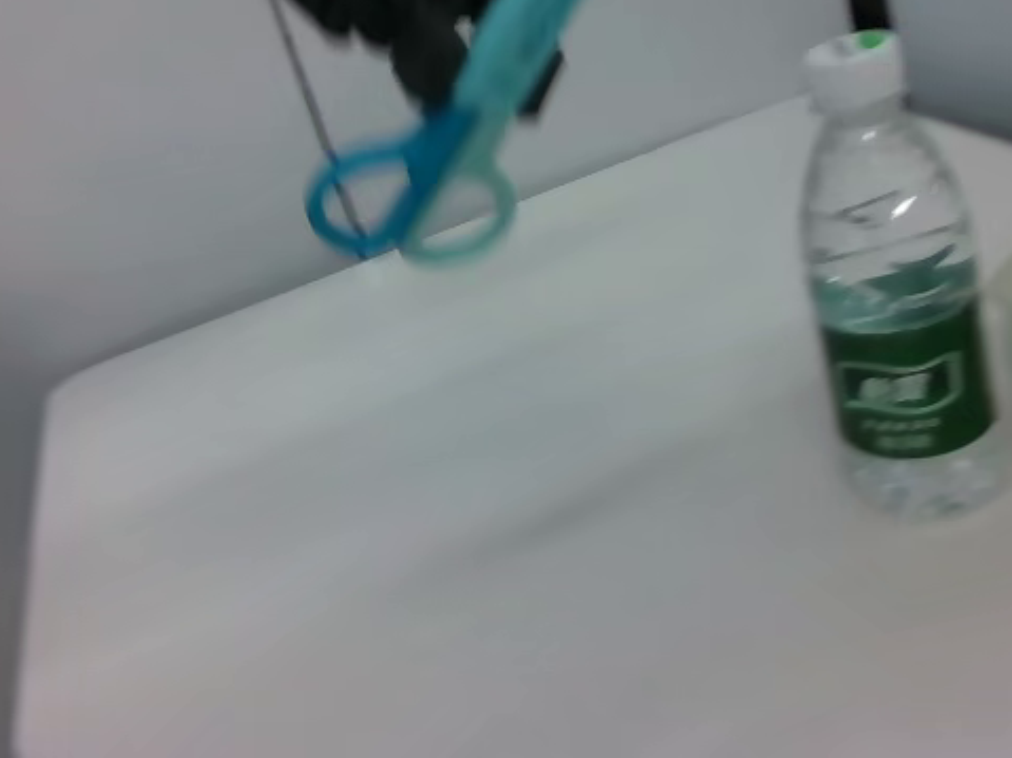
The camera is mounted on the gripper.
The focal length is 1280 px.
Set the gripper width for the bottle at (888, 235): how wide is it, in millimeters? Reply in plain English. About 56 mm.
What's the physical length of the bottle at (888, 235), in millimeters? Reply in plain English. Approximately 180 mm.
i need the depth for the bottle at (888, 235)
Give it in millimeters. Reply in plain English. 441 mm from the camera.
